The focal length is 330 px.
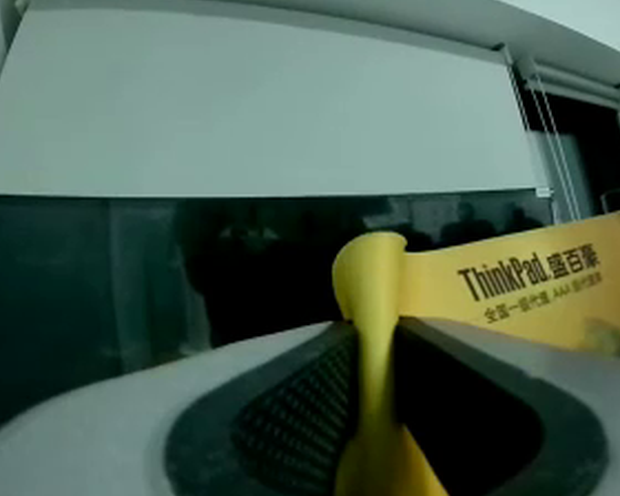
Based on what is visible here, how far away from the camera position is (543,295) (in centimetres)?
14.1

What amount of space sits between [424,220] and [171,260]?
20.1 centimetres

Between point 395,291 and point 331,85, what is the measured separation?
621 millimetres

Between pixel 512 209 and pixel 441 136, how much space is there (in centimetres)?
45.4

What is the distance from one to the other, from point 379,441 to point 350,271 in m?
0.061

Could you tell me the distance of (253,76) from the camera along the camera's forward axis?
1.953 feet

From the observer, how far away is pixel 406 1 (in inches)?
24.54

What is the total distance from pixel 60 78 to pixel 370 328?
704 mm

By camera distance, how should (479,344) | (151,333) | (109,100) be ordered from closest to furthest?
(479,344)
(151,333)
(109,100)

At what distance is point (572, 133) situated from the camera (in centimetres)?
121.7

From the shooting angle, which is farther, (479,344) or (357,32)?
(357,32)

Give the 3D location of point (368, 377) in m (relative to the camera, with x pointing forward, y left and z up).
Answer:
(0.115, -0.019, -0.045)

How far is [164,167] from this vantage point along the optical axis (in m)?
0.550

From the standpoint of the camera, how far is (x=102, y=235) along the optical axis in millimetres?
222

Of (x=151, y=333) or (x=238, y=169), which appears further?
(x=238, y=169)

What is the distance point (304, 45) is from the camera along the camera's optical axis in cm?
62.5

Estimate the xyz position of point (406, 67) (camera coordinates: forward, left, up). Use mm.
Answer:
(682, -222, 420)

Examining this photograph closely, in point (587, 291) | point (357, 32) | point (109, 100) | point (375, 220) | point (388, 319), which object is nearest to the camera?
point (388, 319)

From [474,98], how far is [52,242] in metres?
0.875

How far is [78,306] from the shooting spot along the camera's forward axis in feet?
0.718

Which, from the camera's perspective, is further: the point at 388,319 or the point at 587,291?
the point at 587,291

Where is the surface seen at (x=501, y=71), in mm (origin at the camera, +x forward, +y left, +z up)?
(766, -548, 489)

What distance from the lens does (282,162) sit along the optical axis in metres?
0.598
